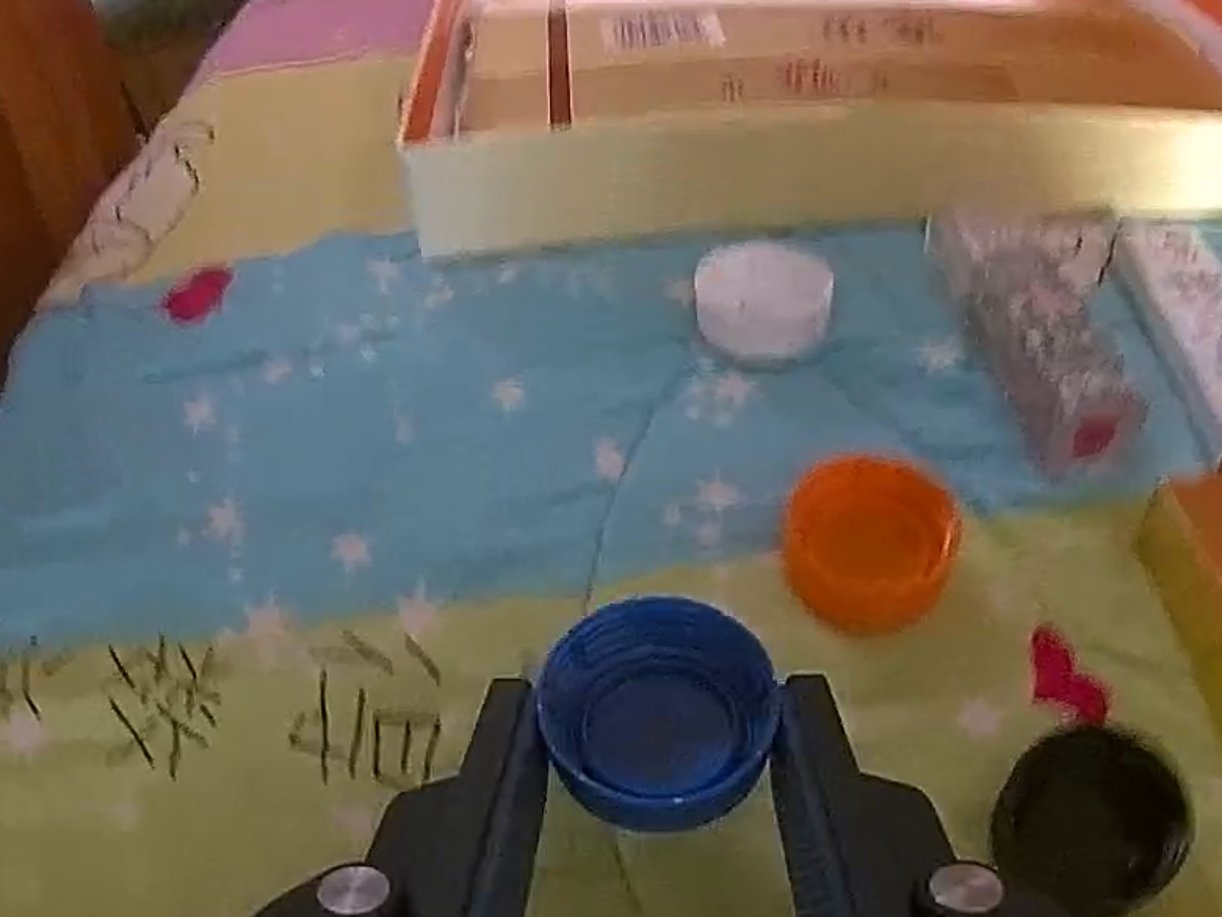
If the picture were mirrored horizontally, on which side of the orange cap at (868, 525) would the blue bottle cap at (658, 695) show up, right or left?
right
A horizontal scan of the image sees the orange cap at (868, 525) before the blue bottle cap at (658, 695). At which edge, right or left, does the scan finish?
left
If this picture were rotated 90 degrees counterclockwise, which of the orange cap at (868, 525) or the blue bottle cap at (658, 695) would be further left?
the orange cap
